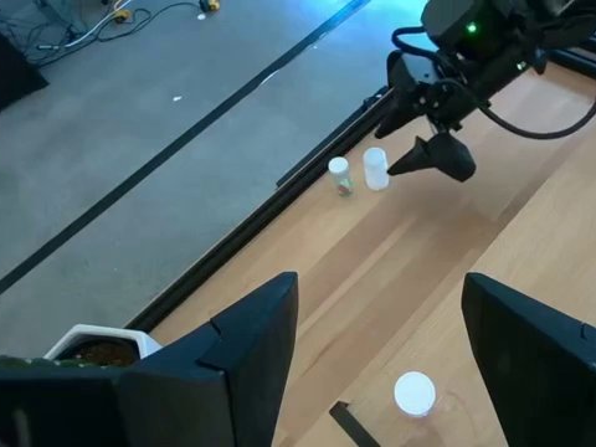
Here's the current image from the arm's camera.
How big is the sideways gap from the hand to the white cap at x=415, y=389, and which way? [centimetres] From here, 3.6 centimetres right.
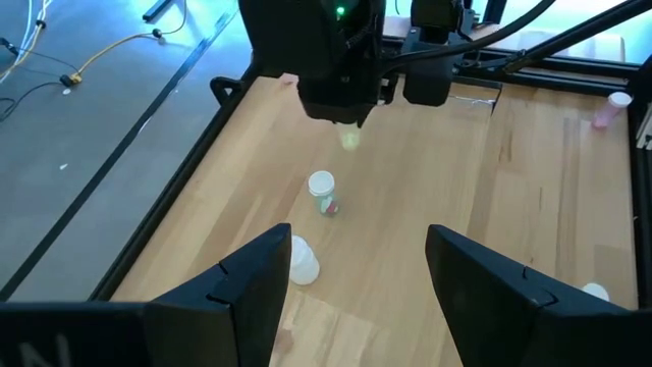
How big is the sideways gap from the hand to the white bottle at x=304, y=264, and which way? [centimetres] From here, 3.4 centimetres left.
